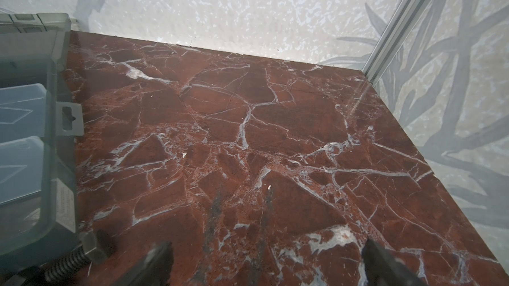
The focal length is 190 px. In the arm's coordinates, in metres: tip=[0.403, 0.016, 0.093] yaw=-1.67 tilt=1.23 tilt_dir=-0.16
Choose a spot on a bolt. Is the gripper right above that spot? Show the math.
Bolt: at (95, 249)
Going straight down, the gripper lands at: (246, 283)
Error right in the picture ≈ -0.110 m
Error up in the picture ≈ 0.013 m
Picture right, in the arm's axes = (cos(yaw), sin(yaw)) = (cos(-1.67), sin(-1.67)) = (-0.099, -0.995)
Picture up, in the arm's axes = (-sin(yaw), cos(yaw)) = (0.995, -0.099)
Move = error right · picture right + error up · picture up = -0.110 · (-0.099, -0.995) + 0.013 · (0.995, -0.099) = (0.024, 0.108) m
New position = tip + move = (0.403, 0.016) + (0.024, 0.108) = (0.427, 0.124) m
Length of the move = √(0.024² + 0.108²) = 0.111 m
Lined up (within 0.02 m)? 0.111 ≥ 0.02, so no
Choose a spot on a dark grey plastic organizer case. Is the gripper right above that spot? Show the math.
Dark grey plastic organizer case: at (40, 116)
Going straight down, the gripper lands at: (246, 283)
Error right in the picture ≈ -0.183 m
Error up in the picture ≈ 0.096 m
Picture right, in the arm's axes = (cos(yaw), sin(yaw)) = (cos(-1.67), sin(-1.67)) = (-0.099, -0.995)
Picture up, in the arm's axes = (-sin(yaw), cos(yaw)) = (0.995, -0.099)
Move = error right · picture right + error up · picture up = -0.183 · (-0.099, -0.995) + 0.096 · (0.995, -0.099) = (0.114, 0.173) m
New position = tip + move = (0.403, 0.016) + (0.114, 0.173) = (0.517, 0.189) m
Length of the move = √(0.114² + 0.173²) = 0.207 m
Lined up (within 0.02 m)? 0.207 ≥ 0.02, so no
